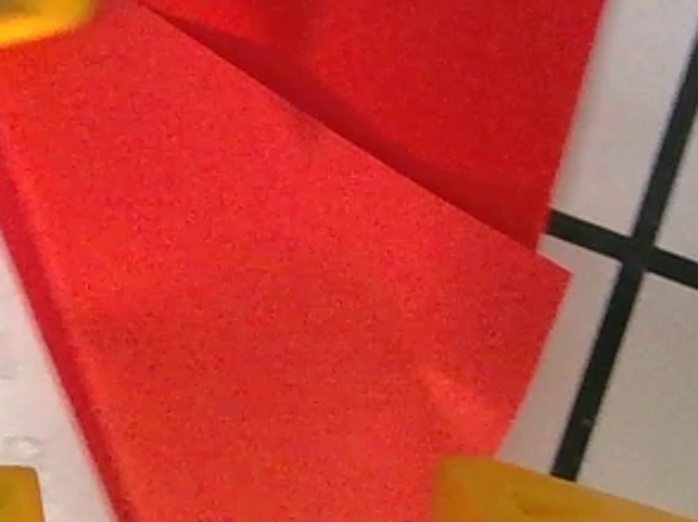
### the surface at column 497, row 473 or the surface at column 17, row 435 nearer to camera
the surface at column 497, row 473

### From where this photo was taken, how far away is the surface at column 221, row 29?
14.6 centimeters

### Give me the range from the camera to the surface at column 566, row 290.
14.5 centimeters

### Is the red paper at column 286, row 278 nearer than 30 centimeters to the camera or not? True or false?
true

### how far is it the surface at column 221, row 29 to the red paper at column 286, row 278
4.1 centimeters

